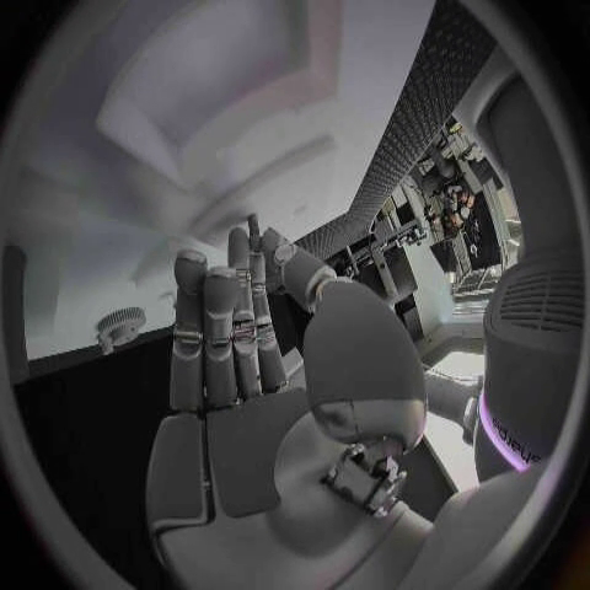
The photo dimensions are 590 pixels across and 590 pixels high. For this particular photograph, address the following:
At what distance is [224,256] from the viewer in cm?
16.8

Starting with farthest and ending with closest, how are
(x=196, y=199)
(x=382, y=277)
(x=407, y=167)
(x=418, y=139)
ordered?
(x=382, y=277), (x=407, y=167), (x=418, y=139), (x=196, y=199)

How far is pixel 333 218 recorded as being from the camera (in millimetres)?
248

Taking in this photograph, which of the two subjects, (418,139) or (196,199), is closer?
(196,199)

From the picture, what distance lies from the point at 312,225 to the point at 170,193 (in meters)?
0.194

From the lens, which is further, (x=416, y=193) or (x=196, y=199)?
(x=416, y=193)

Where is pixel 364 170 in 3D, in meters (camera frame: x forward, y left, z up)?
(0.151, -0.080, 0.109)

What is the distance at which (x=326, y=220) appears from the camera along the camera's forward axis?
0.243 m

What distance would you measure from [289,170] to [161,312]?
23.7cm

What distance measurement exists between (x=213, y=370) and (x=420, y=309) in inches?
159.18

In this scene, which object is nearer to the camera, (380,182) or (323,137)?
(323,137)

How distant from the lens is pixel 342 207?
226 mm

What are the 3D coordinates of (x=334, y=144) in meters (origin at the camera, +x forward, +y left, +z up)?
(0.098, -0.032, 0.087)

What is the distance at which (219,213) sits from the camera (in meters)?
0.107

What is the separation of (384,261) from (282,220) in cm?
119.2

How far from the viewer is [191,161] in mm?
61

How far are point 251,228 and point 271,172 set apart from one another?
1.51 inches

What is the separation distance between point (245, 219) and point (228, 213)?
0.80 inches

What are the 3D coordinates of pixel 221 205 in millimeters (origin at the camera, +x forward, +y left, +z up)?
(102, 48, 49)

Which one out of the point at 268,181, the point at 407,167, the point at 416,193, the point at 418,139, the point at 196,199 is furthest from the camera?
the point at 416,193

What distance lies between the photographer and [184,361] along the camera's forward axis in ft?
0.249

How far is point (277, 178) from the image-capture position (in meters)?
0.105

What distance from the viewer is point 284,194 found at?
12.8 cm
